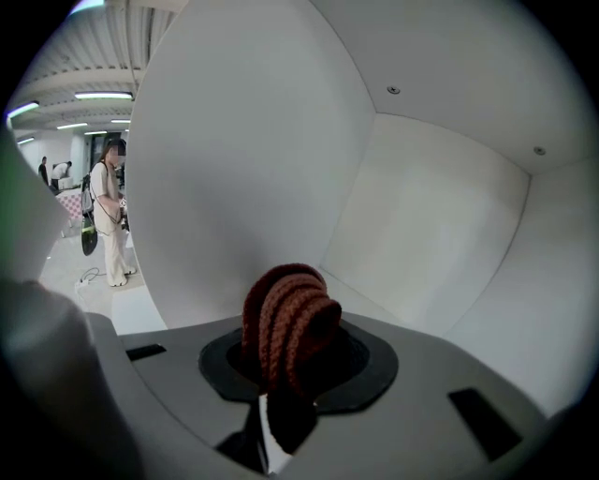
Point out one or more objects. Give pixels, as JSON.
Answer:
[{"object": "bunched brown knitted cloth", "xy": [285, 320]}]

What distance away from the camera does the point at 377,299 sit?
211mm

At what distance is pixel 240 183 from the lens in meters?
0.10

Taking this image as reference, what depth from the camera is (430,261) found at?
0.16 metres

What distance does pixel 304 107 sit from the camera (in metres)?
0.09

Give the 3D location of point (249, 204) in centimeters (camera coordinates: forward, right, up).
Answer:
(11.2, -4.3, 2.8)

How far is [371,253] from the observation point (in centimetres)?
20.8

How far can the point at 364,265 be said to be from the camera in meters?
0.22

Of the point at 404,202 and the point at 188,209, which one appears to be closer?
the point at 188,209

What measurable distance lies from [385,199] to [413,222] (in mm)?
52

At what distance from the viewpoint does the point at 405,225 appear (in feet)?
0.56

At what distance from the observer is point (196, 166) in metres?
0.07

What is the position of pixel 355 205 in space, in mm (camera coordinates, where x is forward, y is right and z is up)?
(211, 84, 51)

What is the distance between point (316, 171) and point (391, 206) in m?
0.12

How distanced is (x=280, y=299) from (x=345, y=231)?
0.19 m

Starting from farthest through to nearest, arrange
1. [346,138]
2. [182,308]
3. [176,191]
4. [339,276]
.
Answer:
[339,276]
[346,138]
[182,308]
[176,191]

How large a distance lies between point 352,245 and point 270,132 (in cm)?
19.4

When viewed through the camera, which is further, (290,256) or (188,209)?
(290,256)
